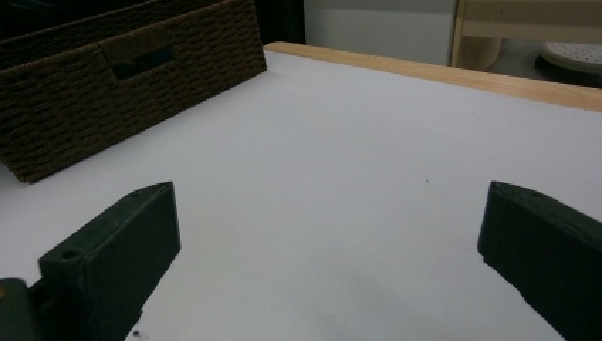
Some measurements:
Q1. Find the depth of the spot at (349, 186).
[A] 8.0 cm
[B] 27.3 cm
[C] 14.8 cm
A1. [B]

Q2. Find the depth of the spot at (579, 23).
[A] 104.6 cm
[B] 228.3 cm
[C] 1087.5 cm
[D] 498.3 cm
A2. [A]

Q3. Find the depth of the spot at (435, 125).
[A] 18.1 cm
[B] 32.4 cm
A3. [B]

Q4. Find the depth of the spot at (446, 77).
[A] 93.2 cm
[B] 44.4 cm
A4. [B]

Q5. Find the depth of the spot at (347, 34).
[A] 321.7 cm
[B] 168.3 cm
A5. [B]

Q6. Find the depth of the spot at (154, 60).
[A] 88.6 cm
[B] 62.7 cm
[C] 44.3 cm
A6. [C]

